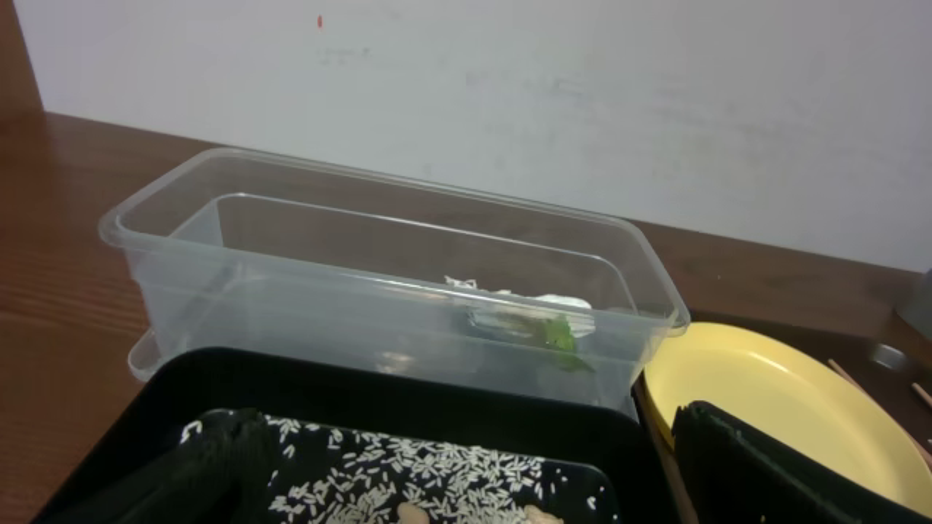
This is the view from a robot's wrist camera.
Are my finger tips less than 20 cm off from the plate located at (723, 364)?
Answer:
Nope
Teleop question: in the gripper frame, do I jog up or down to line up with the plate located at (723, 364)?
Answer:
Down
